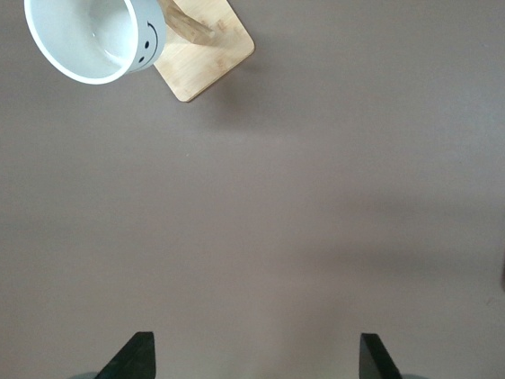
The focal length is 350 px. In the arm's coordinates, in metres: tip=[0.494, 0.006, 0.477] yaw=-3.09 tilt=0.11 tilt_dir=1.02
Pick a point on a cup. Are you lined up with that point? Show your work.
Cup: at (98, 40)
Spot straight below the gripper: (290, 207)
Offset right in the picture ≈ -0.192 m
Offset up in the picture ≈ 0.215 m
Picture right, in the arm's axes = (cos(yaw), sin(yaw)) = (cos(-3.09), sin(-3.09)) = (-0.999, -0.052)
Picture up, in the arm's axes = (-sin(yaw), cos(yaw)) = (0.052, -0.999)
Move = offset right * picture right + offset up * picture up = -0.192 * (-0.999, -0.052) + 0.215 * (0.052, -0.999) = (0.203, -0.205) m
Target = tip + move = (0.494, 0.006) + (0.203, -0.205) = (0.697, -0.199) m
Length of the move = sqrt(0.203^2 + (-0.205)^2) = 0.289 m
Lined up (within 0.02 m)? 0.289 >= 0.02, so no
